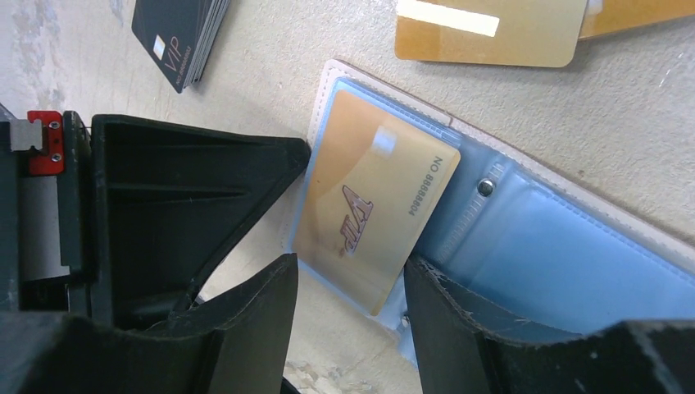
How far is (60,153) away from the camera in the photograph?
10.2 cm

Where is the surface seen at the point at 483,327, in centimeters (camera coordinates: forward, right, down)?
(7.2, 2.6, 2.6)

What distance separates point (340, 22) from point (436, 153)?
66mm

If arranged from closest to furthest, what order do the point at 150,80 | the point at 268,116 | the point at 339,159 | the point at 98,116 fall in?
1. the point at 98,116
2. the point at 339,159
3. the point at 268,116
4. the point at 150,80

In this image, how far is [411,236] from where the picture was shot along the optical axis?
139 millimetres

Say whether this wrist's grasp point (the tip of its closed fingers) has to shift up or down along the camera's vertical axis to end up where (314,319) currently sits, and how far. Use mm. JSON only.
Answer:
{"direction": "down", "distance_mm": 42}

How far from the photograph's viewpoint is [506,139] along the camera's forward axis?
0.12 meters

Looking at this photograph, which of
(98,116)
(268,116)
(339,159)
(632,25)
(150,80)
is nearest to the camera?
(632,25)

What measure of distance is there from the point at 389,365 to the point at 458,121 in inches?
4.99

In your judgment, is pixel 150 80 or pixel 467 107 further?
pixel 150 80

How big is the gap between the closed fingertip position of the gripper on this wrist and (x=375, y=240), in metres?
0.01

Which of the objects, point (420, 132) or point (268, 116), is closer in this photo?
point (420, 132)

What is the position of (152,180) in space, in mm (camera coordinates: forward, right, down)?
(126, -72, -8)

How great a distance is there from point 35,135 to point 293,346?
17.6 cm

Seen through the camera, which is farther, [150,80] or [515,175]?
[150,80]

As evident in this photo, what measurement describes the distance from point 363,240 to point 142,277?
0.08m

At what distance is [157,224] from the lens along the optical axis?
0.408 ft

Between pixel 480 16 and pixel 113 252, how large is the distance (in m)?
0.13

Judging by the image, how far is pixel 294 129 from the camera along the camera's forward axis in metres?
0.17

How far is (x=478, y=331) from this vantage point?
68 millimetres

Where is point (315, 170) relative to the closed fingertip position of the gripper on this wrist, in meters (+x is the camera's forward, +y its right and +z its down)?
(0.009, -0.015, -0.040)

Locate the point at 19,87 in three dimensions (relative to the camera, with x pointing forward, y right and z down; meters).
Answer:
(0.373, -0.355, -0.121)

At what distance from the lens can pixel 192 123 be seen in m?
0.22

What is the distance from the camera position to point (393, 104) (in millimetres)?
131

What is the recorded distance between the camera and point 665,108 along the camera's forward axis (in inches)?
3.71

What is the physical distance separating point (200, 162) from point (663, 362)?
140 millimetres

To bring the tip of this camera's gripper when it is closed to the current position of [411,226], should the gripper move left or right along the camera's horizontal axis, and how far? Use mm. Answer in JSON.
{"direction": "right", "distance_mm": 24}
